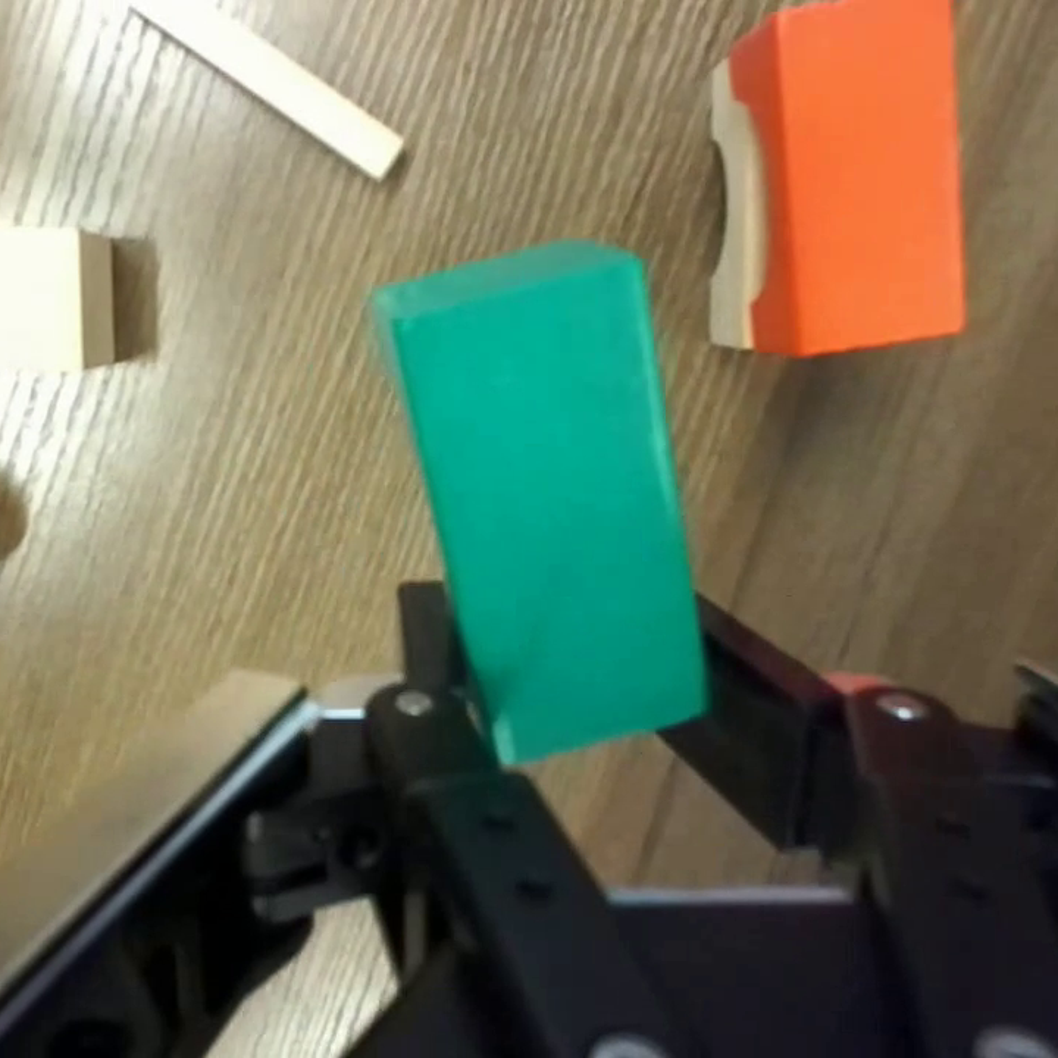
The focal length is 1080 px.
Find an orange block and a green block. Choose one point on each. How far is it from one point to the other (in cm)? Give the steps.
Orange block: pixel (866, 177), depth ≈ 19.1 cm
Green block: pixel (538, 485), depth ≈ 13.3 cm
Difference across the image ≈ 8.7 cm
Depth difference = 19.1 - 13.3 = 5.8 cm
Distance = √(difference across the image² + depth difference²) = √(8.7² + 5.8²) = 10.5 cm
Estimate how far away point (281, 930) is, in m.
0.118
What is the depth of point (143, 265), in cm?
25.4
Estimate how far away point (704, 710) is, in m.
0.142
